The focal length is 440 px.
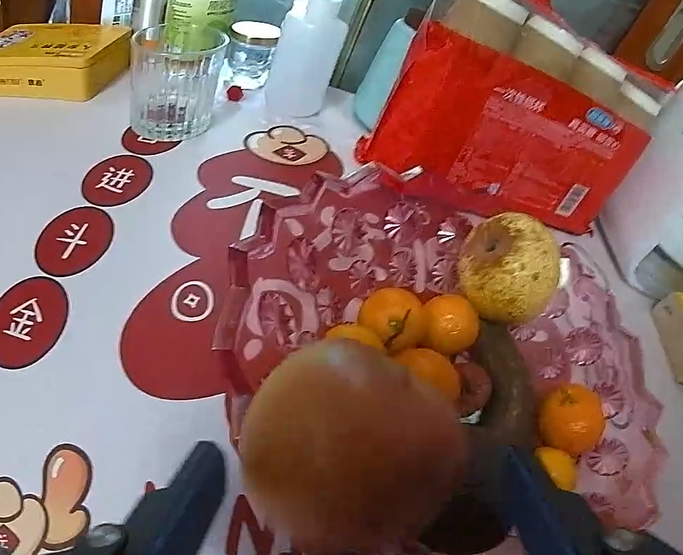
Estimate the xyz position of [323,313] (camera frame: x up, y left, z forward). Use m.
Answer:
(-0.021, 0.010, 0.253)

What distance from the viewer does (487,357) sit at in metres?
0.261

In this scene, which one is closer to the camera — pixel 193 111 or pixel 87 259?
pixel 87 259

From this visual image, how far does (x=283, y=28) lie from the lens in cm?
36.6

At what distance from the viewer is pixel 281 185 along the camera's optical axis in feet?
1.142

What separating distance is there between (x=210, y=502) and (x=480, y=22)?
345mm

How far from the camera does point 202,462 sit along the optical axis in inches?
3.70

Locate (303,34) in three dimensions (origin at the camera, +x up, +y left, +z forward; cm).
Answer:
(22.9, 3.6, 36.4)

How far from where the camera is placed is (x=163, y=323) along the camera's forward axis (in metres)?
0.239

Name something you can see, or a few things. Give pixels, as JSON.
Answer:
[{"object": "blurred apple", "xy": [354, 451]}]

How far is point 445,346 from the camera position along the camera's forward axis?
25.2 cm

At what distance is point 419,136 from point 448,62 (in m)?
0.070

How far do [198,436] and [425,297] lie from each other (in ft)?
0.570

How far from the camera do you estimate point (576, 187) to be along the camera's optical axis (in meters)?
0.402

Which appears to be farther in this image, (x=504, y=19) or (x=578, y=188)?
(x=578, y=188)

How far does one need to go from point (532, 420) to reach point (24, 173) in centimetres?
40.9

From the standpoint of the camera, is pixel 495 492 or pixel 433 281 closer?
pixel 495 492

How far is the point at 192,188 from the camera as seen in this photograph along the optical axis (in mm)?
317
